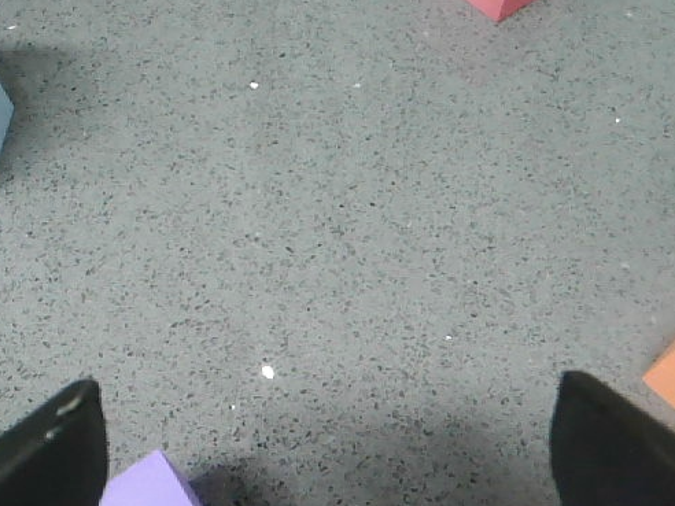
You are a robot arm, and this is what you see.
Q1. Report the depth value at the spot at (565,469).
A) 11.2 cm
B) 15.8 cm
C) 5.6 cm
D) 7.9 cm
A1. A) 11.2 cm

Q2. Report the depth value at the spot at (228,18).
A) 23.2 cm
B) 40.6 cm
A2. B) 40.6 cm

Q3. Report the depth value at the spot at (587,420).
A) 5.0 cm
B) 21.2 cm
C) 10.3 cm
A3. C) 10.3 cm

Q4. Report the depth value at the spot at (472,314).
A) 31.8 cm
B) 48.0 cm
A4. A) 31.8 cm

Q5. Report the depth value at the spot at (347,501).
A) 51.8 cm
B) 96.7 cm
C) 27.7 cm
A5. C) 27.7 cm

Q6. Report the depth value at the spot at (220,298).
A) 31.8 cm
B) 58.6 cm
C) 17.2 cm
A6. A) 31.8 cm

